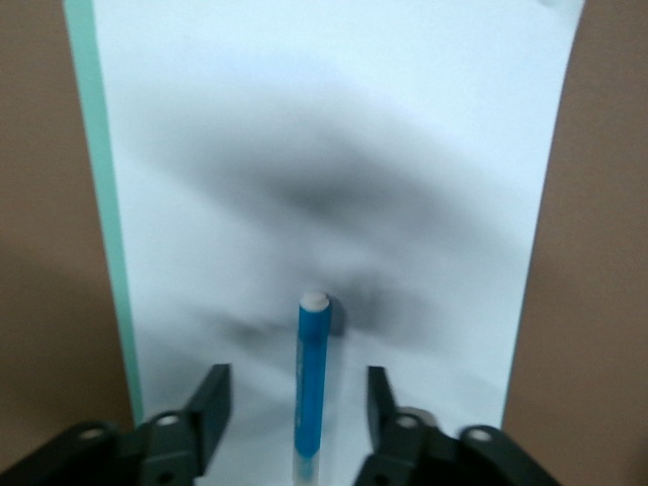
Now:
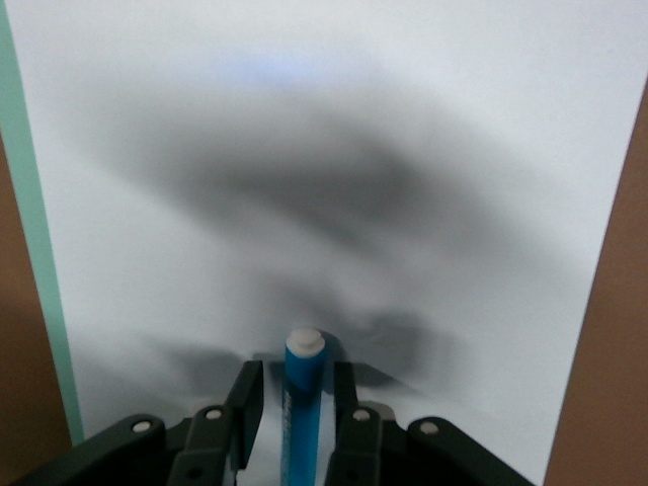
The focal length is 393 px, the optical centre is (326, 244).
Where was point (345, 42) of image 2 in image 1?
[342, 78]
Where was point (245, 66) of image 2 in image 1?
[270, 95]
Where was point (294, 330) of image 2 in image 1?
[306, 293]
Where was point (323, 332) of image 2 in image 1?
[327, 294]
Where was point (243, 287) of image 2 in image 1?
[267, 259]
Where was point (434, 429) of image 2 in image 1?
on the gripper
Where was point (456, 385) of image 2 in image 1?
[430, 336]
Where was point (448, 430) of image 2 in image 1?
on the gripper
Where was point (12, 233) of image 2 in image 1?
[92, 220]
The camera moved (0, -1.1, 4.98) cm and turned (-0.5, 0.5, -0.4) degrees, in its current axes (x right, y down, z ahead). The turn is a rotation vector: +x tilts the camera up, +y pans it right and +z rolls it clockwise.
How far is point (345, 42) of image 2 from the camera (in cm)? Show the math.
In image 1: (342, 78)
Lens distortion: small
Without the rotation = (342, 78) rotated by (0.5, -0.5, 0.4) degrees = (340, 74)
Parallax in y = 74 - 42 = 32 px
Pixels from centre = 74 - 244 = -170 px
Depth = (focal length * move down - pixels from centre * move ahead) / parallax = (393 * (-1.1) - (-170) * 4.98) / 32 = (-432.3 - (-846.6)) / 32 = 414.3 / 32 = 12.9 cm
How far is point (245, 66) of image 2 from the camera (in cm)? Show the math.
In image 1: (270, 95)
Lens distortion: small
Without the rotation = (270, 95) rotated by (0.5, -0.5, 0.4) degrees = (267, 90)
Parallax in y = 90 - 66 = 24 px
Pixels from centre = 90 - 244 = -154 px
Depth = (focal length * move down - pixels from centre * move ahead) / parallax = (393 * (-1.1) - (-154) * 4.98) / 24 = (-432.3 - (-766.92)) / 24 = 334.62 / 24 = 13.9 cm
